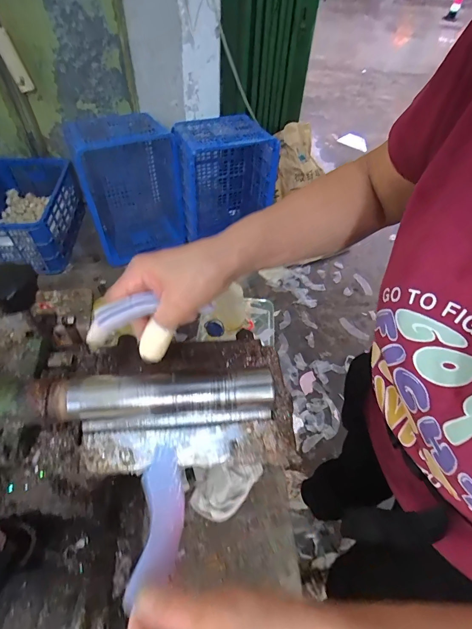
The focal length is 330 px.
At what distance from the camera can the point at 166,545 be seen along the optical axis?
24.6 centimetres

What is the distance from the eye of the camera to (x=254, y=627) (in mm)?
187

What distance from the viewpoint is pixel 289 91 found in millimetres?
1579

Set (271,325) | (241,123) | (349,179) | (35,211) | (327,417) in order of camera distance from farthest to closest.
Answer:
(35,211)
(241,123)
(327,417)
(271,325)
(349,179)

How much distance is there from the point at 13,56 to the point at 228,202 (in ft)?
3.499

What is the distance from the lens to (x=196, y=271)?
0.270m

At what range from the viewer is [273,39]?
1.431 m

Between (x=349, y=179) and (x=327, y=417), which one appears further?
(x=327, y=417)

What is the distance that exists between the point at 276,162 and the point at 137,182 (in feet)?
2.236

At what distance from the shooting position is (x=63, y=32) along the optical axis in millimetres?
1335

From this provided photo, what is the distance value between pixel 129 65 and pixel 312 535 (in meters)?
1.959

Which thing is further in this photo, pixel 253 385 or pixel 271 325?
pixel 271 325

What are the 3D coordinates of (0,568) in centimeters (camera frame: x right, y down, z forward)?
(-19.6, 21.1, 27.3)

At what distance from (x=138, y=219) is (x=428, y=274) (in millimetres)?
1861

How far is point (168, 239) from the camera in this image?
1749 mm

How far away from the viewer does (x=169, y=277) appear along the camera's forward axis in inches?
10.60

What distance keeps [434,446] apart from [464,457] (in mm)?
27

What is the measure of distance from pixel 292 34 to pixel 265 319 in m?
1.282

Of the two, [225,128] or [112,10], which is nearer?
[112,10]

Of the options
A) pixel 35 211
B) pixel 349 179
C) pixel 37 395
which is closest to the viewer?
pixel 37 395

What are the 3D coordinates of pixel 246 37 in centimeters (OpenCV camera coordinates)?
(4.7, -119.4, 141.8)

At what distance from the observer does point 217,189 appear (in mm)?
1801

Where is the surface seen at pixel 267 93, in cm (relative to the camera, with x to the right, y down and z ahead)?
(15.1, -106.7, 158.9)
